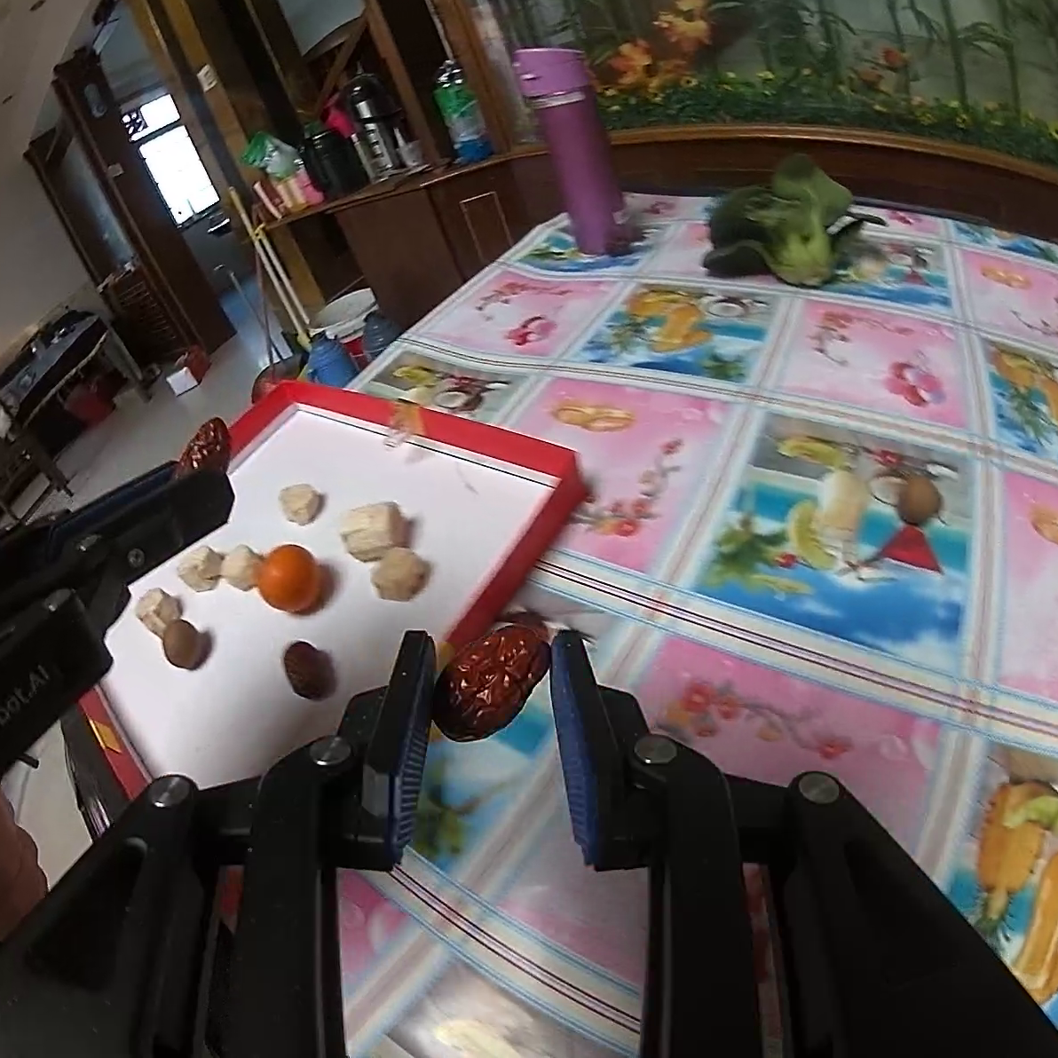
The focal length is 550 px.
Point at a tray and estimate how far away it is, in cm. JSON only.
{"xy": [485, 499], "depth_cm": 28.2}
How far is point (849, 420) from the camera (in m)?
0.24
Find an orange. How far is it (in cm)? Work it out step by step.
Location: (288, 575)
Edges: (268, 553), (312, 607)
Span in the image = √((312 − 268)² + (607 − 553)²) = 70 px
True span ≈ 3.3 cm
Distance = focal length × true span ÷ span in the image = 550 × 3.3 ÷ 70 = 25.9 cm
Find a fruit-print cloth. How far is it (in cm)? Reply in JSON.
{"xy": [707, 414], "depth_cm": 28.0}
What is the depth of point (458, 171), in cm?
124.0
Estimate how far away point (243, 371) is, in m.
2.66
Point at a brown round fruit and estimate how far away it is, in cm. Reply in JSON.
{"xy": [185, 647], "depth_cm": 24.2}
